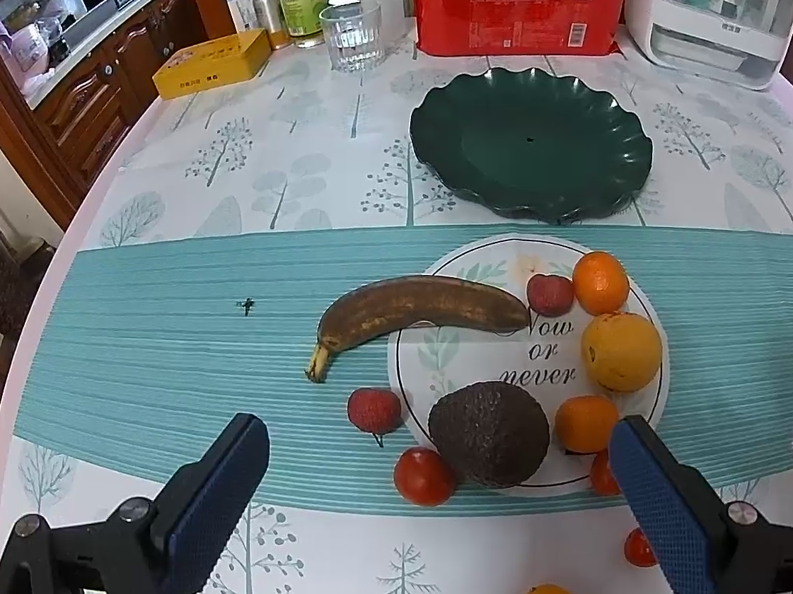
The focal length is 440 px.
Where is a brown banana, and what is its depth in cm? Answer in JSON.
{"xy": [423, 307], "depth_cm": 28.9}
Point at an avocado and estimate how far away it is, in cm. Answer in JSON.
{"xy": [489, 432], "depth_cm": 22.1}
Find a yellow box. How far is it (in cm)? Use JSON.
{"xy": [210, 64], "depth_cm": 52.1}
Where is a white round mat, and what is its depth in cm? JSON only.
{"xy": [486, 344], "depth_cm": 30.3}
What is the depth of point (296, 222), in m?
0.377
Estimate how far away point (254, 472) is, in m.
0.100
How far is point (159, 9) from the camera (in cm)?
130.3
